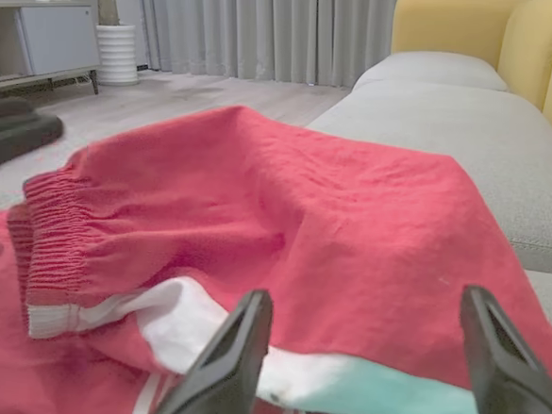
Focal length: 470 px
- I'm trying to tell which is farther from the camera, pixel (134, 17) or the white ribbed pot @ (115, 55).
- Pixel (134, 17)
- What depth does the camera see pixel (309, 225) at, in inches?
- 6.7 in
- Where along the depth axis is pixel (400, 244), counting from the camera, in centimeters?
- 16.2 cm
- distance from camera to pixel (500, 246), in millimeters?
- 179 mm
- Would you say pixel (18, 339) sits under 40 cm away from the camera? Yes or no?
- Yes
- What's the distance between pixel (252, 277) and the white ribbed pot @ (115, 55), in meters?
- 3.388 m
